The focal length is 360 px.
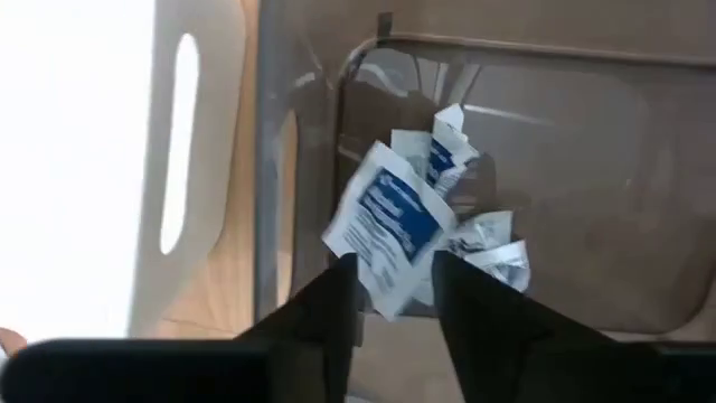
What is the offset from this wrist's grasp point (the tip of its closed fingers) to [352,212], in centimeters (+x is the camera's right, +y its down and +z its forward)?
(-1.3, -1.6, 2.4)

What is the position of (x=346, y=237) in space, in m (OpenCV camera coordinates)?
(-0.005, 0.013, 0.134)

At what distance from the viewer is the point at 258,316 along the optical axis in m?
0.171

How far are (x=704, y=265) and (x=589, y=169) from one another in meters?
0.073

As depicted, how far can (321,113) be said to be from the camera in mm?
151

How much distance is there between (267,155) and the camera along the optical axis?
0.155 m

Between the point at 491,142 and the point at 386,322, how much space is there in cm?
9.5

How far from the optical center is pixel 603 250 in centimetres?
16.2

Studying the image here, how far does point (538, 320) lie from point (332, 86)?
118 millimetres

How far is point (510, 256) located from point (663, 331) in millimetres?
94

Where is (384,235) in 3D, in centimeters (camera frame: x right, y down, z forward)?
(0.9, 1.2, 13.3)

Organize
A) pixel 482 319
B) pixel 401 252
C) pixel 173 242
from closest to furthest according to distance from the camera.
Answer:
1. pixel 482 319
2. pixel 173 242
3. pixel 401 252

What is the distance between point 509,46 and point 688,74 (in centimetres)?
7.5

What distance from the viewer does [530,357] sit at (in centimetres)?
5.6

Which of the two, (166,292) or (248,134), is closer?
(166,292)

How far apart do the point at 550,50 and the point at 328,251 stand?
12.5cm

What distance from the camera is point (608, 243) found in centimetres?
16.1

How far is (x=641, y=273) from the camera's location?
0.164 m

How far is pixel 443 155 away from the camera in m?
0.141

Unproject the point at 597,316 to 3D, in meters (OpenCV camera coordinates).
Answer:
(0.113, 0.053, 0.169)

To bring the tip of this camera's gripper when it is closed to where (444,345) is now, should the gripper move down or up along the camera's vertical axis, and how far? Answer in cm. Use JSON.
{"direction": "down", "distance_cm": 4.9}

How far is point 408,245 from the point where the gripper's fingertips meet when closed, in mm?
26

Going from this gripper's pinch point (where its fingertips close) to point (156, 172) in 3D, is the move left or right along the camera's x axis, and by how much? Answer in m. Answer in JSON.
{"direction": "left", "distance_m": 0.056}

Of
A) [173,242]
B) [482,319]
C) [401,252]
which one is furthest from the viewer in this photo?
[401,252]

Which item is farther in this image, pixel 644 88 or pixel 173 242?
pixel 644 88

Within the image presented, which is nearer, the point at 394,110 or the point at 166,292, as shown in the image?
the point at 166,292

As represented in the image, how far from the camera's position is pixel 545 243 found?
16.1cm
